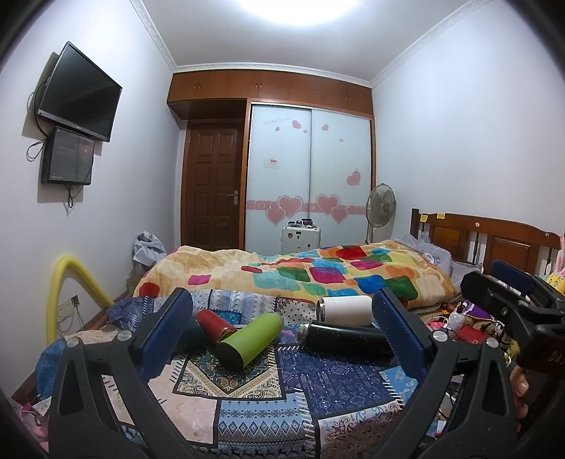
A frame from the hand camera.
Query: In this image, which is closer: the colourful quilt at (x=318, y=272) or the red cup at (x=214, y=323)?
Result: The red cup sits closer.
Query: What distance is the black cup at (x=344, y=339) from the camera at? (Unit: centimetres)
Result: Close to 38.2cm.
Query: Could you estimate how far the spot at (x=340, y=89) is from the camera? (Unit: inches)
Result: Looks like 88.9in.
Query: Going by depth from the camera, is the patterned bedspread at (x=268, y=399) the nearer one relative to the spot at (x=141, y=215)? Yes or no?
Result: yes
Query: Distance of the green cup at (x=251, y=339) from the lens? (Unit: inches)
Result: The depth is 14.5in.
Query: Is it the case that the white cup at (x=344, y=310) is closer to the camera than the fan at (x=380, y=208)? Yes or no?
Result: yes
